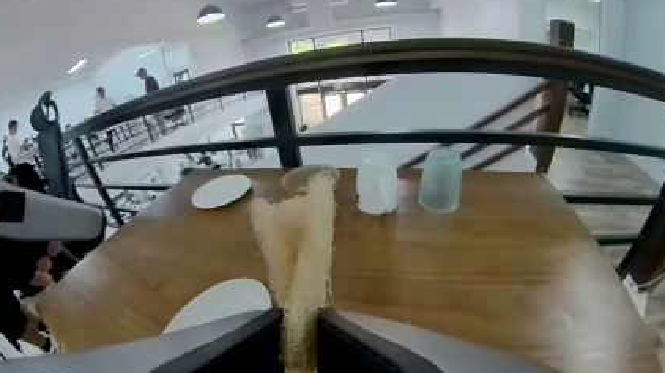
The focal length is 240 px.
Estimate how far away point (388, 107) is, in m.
1.733
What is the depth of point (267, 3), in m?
4.091
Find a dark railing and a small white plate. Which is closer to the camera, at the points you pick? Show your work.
Dark railing: pixel (505, 60), depth ≈ 40.1 cm
Small white plate: pixel (221, 191), depth ≈ 58.1 cm
Comparison: 40.1 < 58.1
Answer: dark railing
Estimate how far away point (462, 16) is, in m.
2.786
